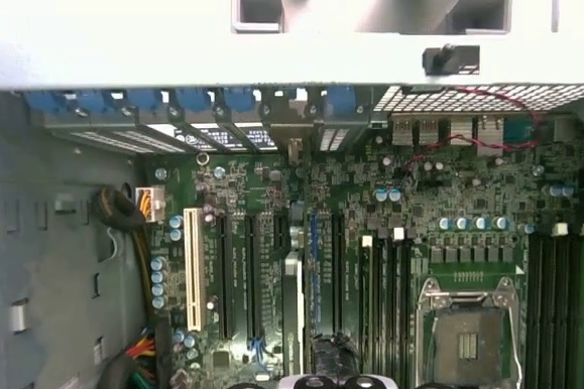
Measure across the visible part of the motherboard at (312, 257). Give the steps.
Physical size ≈ 30.8 cm
Edges: (152, 254), (577, 263)
Size in pixels = √((577 - 152)² + (263 - 254)²) = 425 px
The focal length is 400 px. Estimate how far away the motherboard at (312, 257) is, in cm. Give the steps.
Depth = focal length · physical size / size in pixels = 400 · 30.8 / 425 = 29.0 cm
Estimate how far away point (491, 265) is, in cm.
28.9
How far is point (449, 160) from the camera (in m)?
0.283
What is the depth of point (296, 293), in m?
0.219
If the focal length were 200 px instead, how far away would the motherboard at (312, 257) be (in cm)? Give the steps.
Depth = focal length · physical size / size in pixels = 200 · 30.8 / 425 = 14.5 cm
